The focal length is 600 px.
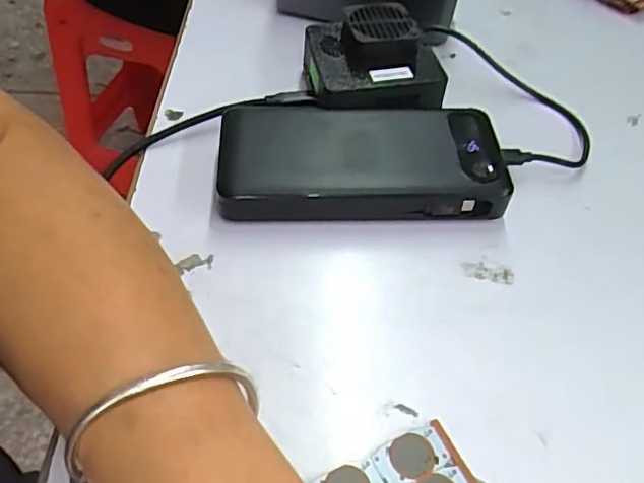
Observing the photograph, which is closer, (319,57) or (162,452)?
(162,452)

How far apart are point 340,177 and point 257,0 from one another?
0.259 metres

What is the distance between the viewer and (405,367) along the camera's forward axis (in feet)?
0.901

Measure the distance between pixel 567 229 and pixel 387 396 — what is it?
153 millimetres

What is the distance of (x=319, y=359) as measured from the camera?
0.272 m

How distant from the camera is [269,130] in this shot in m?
0.342

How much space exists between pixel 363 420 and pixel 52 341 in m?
0.129

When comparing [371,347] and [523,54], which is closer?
[371,347]

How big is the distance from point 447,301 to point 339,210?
75 millimetres

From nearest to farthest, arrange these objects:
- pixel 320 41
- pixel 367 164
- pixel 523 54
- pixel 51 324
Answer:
pixel 51 324 < pixel 367 164 < pixel 320 41 < pixel 523 54

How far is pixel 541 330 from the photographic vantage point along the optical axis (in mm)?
298

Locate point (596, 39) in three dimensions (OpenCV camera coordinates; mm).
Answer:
(219, -162, 477)

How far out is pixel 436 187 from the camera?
1.062ft

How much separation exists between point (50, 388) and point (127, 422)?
1.55 inches

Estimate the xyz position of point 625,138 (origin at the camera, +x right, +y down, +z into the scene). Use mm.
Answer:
(201, -68, 397)

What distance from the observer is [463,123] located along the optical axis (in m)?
0.355

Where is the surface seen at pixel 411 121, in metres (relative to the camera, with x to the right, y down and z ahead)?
(0.053, -0.071, 0.355)

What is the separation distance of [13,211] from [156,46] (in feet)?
2.592

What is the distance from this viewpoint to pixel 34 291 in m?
0.222

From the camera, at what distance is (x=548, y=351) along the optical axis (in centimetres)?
29.1

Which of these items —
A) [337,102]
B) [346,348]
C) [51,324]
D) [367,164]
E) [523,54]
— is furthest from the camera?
[523,54]

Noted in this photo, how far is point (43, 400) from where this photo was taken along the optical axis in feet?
0.705

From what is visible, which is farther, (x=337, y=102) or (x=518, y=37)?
(x=518, y=37)
